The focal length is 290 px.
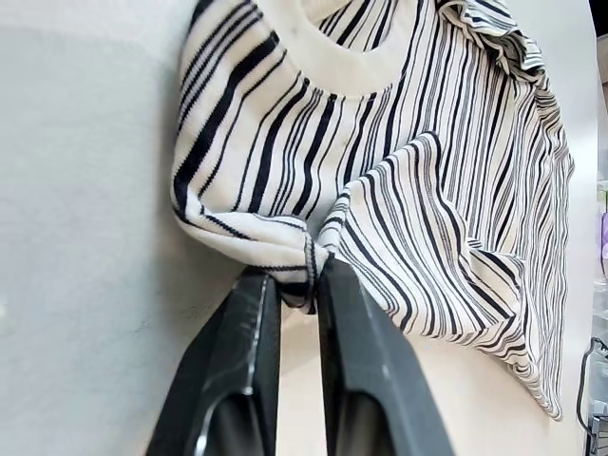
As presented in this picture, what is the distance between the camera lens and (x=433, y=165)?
0.17 metres

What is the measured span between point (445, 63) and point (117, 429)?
0.25 meters

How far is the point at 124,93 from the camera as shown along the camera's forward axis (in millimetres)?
77

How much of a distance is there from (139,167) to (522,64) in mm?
309

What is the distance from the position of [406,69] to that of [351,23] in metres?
0.05

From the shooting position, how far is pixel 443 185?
184 millimetres

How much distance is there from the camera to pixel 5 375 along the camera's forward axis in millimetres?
63

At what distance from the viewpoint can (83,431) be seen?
0.07m

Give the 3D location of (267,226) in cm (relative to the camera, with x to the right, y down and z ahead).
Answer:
(-1.0, -0.5, 8.3)

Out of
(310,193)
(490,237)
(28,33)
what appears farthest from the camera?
(490,237)

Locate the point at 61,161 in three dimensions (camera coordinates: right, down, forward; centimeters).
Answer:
(-5.9, -2.0, 7.0)

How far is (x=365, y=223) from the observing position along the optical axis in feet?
0.44

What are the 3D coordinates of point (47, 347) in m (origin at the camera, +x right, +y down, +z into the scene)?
(-0.061, 0.025, 0.068)

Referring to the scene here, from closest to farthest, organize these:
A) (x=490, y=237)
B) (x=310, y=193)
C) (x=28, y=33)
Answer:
(x=28, y=33), (x=310, y=193), (x=490, y=237)

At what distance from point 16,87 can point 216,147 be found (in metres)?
0.05

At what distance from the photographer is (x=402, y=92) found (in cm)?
15.8

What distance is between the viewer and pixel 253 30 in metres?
0.09

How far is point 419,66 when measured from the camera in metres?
0.17

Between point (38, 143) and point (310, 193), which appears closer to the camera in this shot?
point (38, 143)

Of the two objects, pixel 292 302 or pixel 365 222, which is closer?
pixel 292 302

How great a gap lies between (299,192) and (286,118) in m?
0.03

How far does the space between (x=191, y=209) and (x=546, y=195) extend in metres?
0.39

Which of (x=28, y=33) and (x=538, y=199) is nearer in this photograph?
(x=28, y=33)
